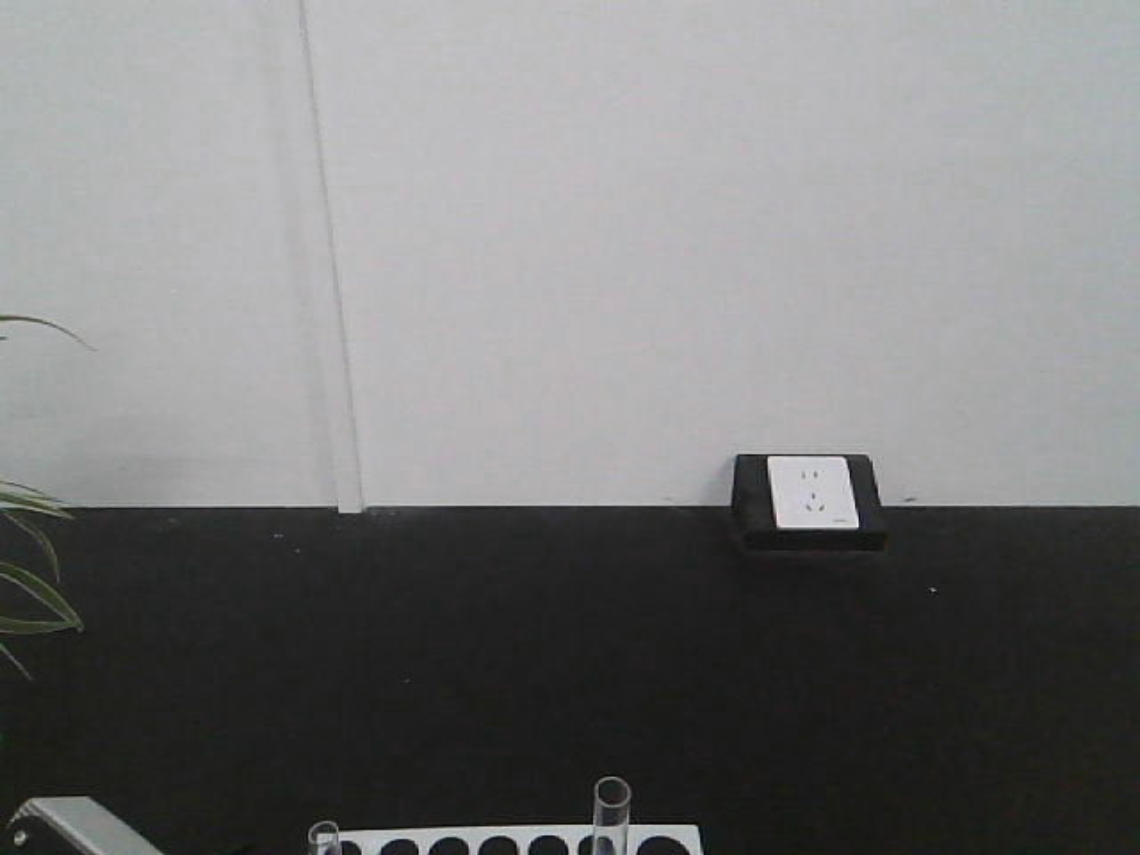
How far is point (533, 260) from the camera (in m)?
0.888
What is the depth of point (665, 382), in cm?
94.4
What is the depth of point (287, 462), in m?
0.985
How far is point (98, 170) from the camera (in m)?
0.851
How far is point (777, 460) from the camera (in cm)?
96.0
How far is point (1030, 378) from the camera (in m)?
0.942
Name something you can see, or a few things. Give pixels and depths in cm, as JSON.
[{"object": "black white power socket box", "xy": [781, 503], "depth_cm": 92.5}]
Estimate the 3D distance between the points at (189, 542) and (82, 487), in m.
0.162
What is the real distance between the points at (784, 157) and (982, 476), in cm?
43.7
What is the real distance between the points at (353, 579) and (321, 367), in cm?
22.5
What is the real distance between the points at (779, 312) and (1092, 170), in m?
0.317
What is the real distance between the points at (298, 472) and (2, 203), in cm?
38.9
